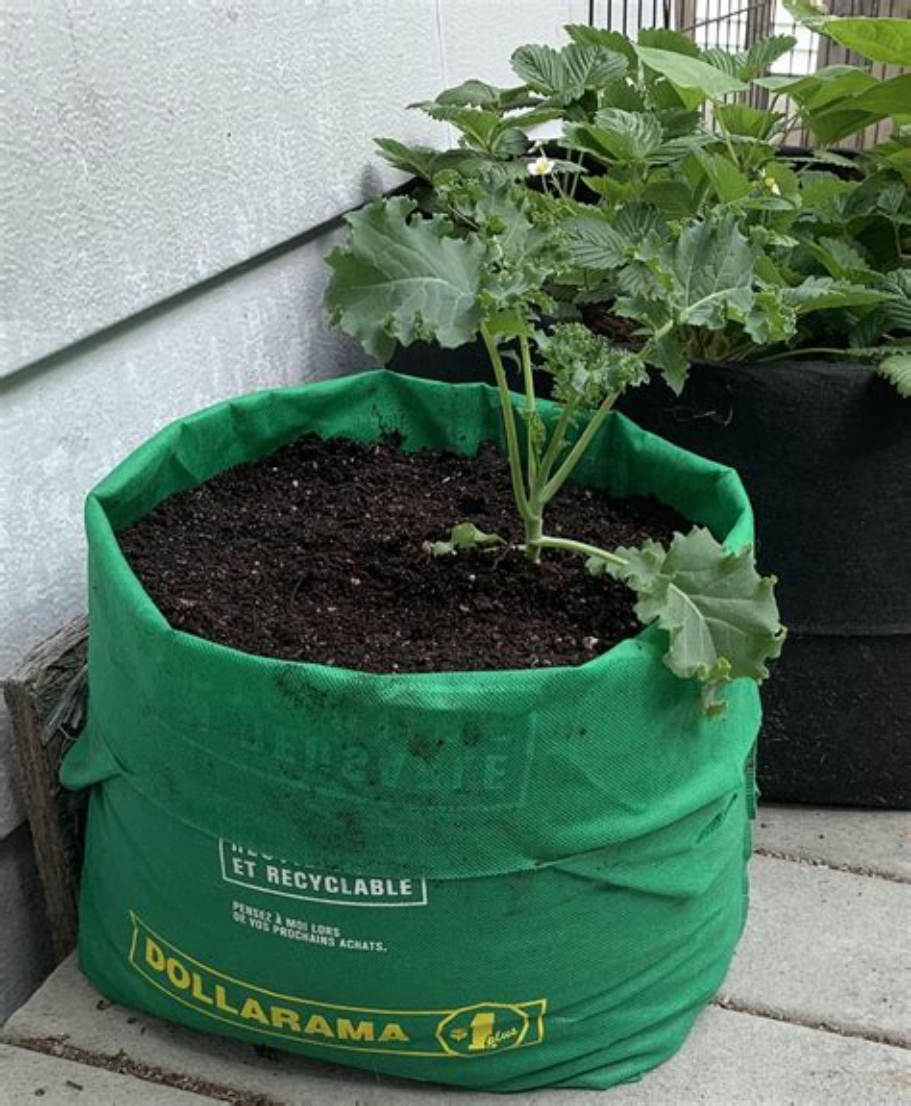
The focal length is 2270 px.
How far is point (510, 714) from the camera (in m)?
1.10
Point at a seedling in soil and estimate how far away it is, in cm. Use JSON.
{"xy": [589, 377], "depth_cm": 120.1}
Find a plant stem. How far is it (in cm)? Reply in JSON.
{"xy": [508, 426], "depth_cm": 125.3}
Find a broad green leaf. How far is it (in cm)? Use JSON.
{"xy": [706, 606], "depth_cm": 114.8}
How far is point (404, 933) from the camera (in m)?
1.14
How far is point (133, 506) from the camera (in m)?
1.30
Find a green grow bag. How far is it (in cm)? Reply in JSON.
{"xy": [410, 804], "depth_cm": 111.2}
